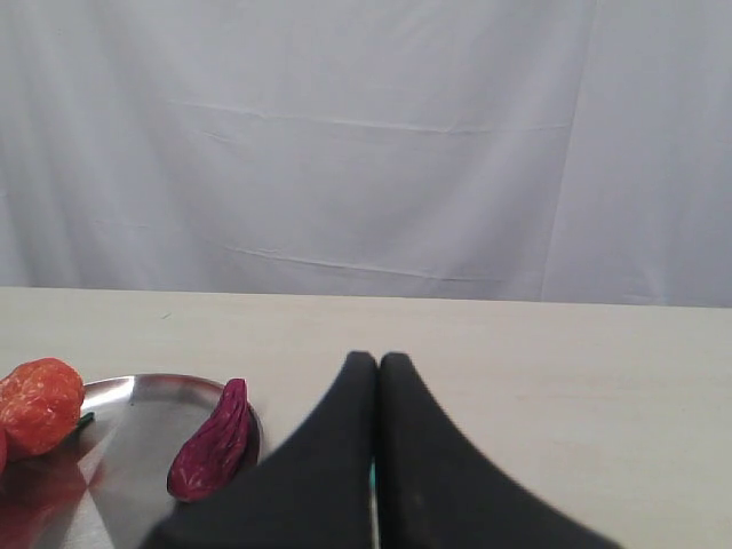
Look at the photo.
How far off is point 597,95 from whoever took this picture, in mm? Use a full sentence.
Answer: The range from the camera to point 597,95 is 833 mm.
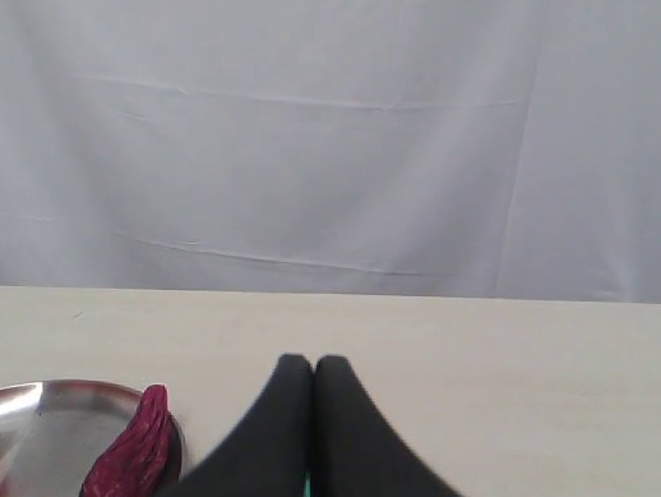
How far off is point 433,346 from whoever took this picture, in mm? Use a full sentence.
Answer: The range from the camera to point 433,346 is 604 mm.
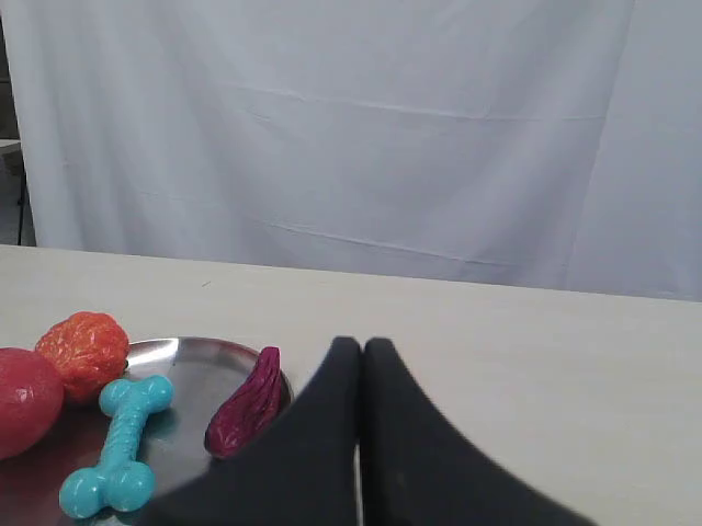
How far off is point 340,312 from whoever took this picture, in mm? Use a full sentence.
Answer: The range from the camera to point 340,312 is 635 mm.
